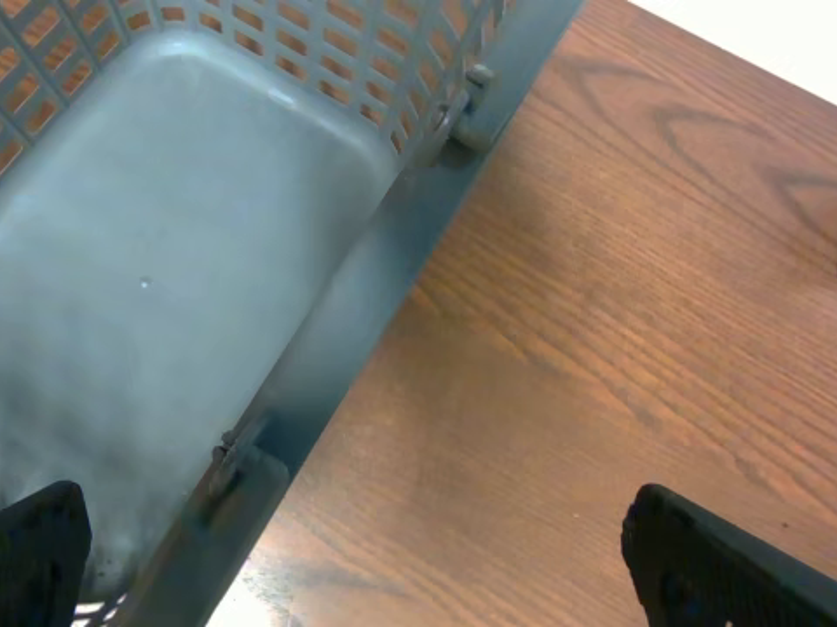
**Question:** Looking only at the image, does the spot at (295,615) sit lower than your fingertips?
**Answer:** Yes.

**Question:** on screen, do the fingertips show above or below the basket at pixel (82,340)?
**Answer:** The fingertips appear below the basket at pixel (82,340) in the camera image.

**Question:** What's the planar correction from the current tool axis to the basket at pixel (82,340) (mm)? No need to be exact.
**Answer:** Move 187 millimeters left and 116 millimeters down.

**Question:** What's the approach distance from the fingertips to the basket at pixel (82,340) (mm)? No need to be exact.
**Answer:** The basket at pixel (82,340): 273 millimeters.

